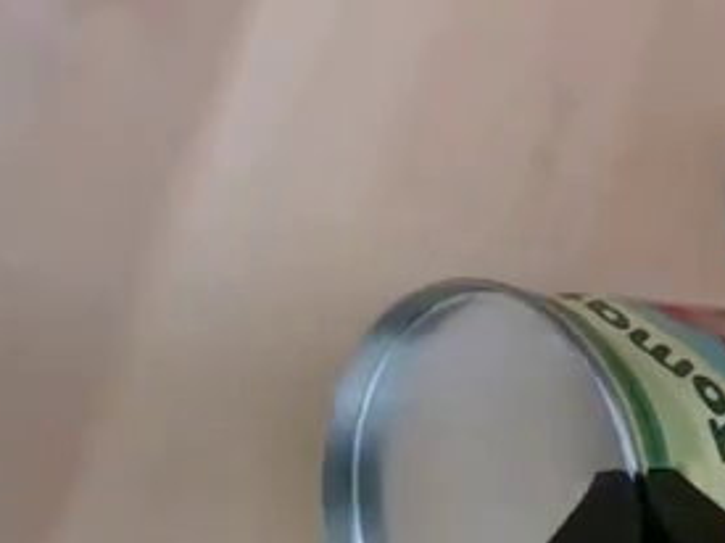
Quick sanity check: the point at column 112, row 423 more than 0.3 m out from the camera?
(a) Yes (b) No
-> b
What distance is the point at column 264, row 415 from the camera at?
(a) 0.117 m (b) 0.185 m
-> b
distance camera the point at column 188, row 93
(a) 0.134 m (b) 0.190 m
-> b
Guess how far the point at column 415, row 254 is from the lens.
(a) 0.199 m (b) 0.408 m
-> a
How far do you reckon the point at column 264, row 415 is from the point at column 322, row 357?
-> 0.017 m.
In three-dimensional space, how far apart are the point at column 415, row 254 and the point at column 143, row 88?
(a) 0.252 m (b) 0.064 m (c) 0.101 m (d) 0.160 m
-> b
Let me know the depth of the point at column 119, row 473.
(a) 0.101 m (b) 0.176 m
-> b
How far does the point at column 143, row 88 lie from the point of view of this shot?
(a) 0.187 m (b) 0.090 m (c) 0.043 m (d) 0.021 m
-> a
